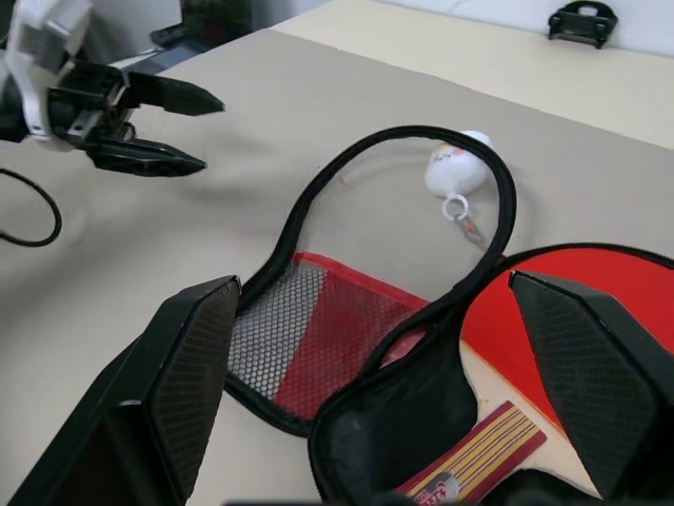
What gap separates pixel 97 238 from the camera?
1.219 ft

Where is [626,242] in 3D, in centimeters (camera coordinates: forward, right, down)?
(30.4, 21.7, -0.8)

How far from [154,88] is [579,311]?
0.339m

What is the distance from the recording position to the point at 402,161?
39.8 centimetres

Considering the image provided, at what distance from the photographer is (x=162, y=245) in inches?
14.09

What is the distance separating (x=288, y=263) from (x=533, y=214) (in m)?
0.199

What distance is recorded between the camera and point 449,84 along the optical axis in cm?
50.1

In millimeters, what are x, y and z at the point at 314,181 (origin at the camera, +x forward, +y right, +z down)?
(387, -16, -66)

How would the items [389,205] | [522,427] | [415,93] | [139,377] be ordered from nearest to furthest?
1. [139,377]
2. [522,427]
3. [389,205]
4. [415,93]

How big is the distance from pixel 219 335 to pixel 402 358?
0.589 feet

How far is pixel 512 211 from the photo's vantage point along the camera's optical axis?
304mm

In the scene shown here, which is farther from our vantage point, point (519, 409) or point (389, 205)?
point (389, 205)

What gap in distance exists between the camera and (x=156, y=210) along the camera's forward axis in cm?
38.8

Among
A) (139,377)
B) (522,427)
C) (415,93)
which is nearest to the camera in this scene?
(139,377)

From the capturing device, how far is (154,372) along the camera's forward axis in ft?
0.208

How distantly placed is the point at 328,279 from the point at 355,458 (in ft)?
0.411

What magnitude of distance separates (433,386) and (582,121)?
34.2 cm

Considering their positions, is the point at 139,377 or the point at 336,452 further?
the point at 336,452

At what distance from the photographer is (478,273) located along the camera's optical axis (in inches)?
11.17

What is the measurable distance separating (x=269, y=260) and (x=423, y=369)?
14.2cm

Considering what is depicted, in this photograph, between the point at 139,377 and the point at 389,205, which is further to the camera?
the point at 389,205

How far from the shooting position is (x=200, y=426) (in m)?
0.077

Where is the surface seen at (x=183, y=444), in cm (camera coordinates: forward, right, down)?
(6.9, -2.5, 3.2)
